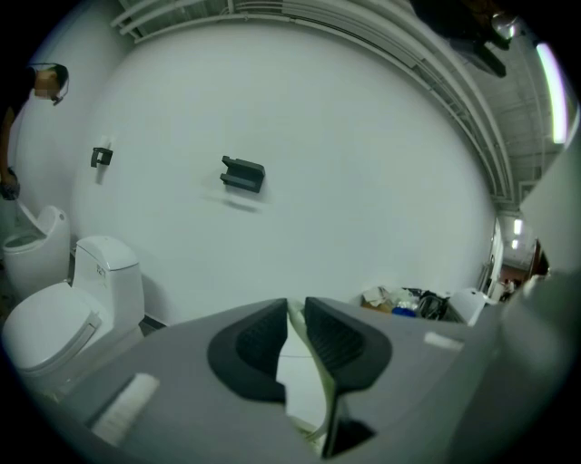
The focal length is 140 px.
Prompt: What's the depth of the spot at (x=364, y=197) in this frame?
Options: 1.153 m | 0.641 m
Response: 0.641 m

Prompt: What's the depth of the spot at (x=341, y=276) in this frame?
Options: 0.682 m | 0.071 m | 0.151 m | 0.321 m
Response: 0.682 m

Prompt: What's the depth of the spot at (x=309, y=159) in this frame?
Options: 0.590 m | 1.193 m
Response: 0.590 m

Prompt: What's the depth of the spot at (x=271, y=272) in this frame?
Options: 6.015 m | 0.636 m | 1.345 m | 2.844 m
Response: 0.636 m

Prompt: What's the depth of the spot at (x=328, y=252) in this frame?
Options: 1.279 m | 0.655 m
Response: 0.655 m

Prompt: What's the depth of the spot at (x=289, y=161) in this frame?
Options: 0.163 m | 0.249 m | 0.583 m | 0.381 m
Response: 0.583 m

